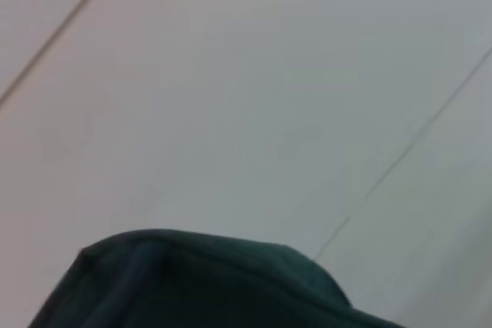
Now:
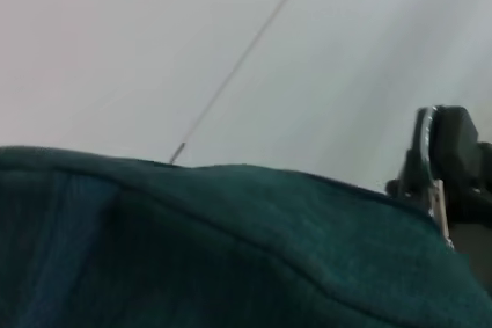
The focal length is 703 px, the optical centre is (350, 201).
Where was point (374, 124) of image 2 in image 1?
[483, 251]
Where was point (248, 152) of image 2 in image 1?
[362, 275]
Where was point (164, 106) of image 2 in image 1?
[295, 234]
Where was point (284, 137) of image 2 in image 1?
[396, 262]
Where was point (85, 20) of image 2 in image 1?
[240, 163]
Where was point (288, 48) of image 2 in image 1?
[411, 183]
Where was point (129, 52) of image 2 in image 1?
[272, 189]
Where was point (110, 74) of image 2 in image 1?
[253, 208]
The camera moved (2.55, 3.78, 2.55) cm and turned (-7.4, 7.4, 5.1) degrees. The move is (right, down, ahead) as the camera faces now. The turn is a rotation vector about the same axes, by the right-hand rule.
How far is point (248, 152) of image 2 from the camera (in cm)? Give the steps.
In image 1: (362, 275)
Lens distortion: small
With the camera's turn undone = (362, 275) rotated by (7.4, -7.4, -5.1) degrees = (274, 187)
Disparity in y = 187 - 152 = 35 px
Pixels from centre = 187 - 201 = -14 px
Depth = (focal length * move down - pixels from centre * move ahead) / disparity = (703 * 3.78 - (-14) * 2.55) / 35 = (2657.34 - (-35.7)) / 35 = 2693.04 / 35 = 76.9 cm
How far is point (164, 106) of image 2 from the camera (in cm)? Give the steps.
In image 1: (295, 234)
Lens distortion: small
With the camera's turn undone = (295, 234) rotated by (7.4, -7.4, -5.1) degrees = (201, 152)
Disparity in y = 152 - 106 = 46 px
Pixels from centre = 152 - 201 = -49 px
Depth = (focal length * move down - pixels from centre * move ahead) / disparity = (703 * 3.78 - (-49) * 2.55) / 46 = (2657.34 - (-124.95)) / 46 = 2782.29 / 46 = 60.5 cm
